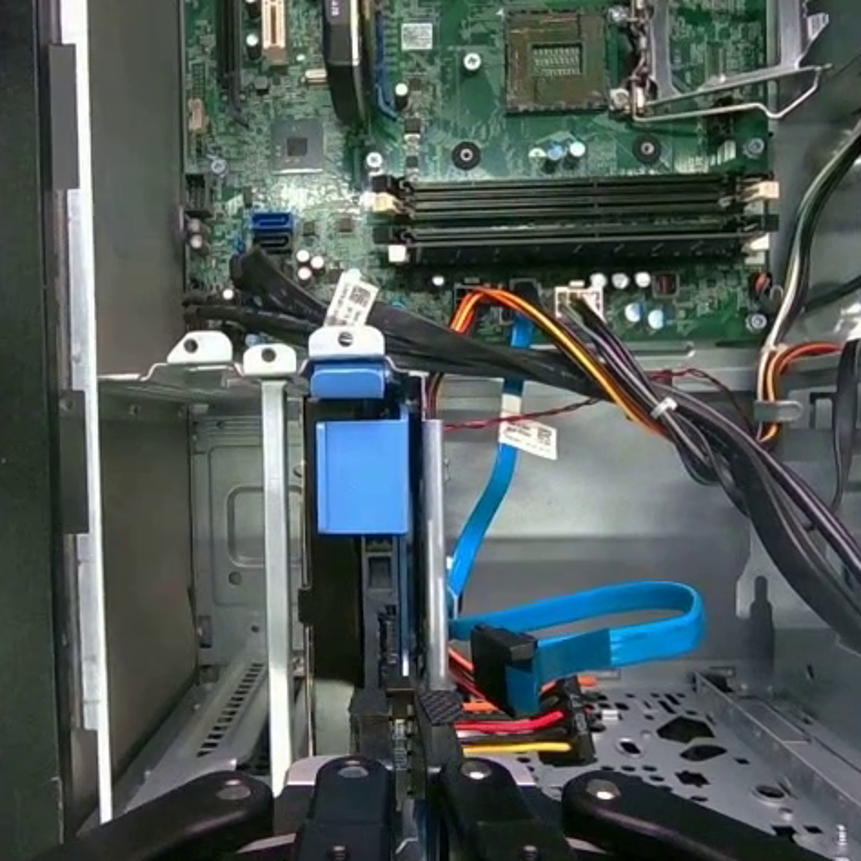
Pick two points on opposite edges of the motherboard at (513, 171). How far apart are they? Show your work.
True span ≈ 24.4 cm
Opposite edges: (186, 171), (769, 171)
Span in the image = 769 − 186 = 583 px
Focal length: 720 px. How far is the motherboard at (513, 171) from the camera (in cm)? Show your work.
Distance = focal length × true span / span in the image = 720 × 24.4 / 583 = 30.1 cm
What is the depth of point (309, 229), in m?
0.305
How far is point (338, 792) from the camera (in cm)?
10.2
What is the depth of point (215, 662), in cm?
32.1
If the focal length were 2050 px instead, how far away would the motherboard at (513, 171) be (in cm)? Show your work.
Distance = focal length × true span / span in the image = 2050 × 24.4 / 583 = 85.8 cm
